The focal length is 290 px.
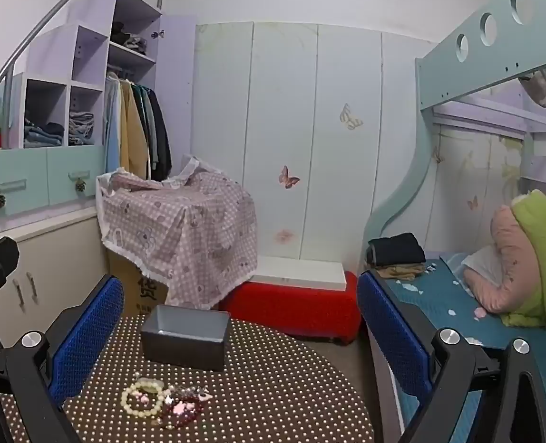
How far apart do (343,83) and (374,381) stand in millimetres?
1643

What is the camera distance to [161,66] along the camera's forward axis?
1.594 meters

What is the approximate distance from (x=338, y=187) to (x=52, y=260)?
1.526 metres

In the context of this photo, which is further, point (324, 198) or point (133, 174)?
point (324, 198)

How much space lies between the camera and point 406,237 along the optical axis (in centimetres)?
157.1

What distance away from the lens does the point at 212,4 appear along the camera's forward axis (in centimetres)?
154.7

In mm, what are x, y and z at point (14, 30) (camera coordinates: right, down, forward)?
(-1219, -908, 763)

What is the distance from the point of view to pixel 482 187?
1.558 m

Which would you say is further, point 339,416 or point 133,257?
point 133,257

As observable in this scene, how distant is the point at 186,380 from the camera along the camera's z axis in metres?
0.419

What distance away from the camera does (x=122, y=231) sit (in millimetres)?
1142

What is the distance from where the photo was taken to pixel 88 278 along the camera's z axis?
3.614ft

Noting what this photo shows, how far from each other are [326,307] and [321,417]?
3.900ft

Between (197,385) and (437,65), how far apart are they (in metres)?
1.585

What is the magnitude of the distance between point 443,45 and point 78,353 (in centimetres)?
155.0

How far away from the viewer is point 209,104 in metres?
1.704

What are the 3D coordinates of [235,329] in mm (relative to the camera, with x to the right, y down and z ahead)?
(-73, 226, 582)

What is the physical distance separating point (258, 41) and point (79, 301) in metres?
1.741

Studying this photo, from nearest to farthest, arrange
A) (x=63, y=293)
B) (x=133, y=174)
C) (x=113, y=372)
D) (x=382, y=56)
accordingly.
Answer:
1. (x=113, y=372)
2. (x=63, y=293)
3. (x=133, y=174)
4. (x=382, y=56)

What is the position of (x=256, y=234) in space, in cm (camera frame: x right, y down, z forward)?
(-9.5, 7.7, 170.9)

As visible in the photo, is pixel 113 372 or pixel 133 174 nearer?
pixel 113 372

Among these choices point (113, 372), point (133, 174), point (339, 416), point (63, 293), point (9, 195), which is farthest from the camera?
point (133, 174)

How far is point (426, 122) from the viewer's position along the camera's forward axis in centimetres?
151.8
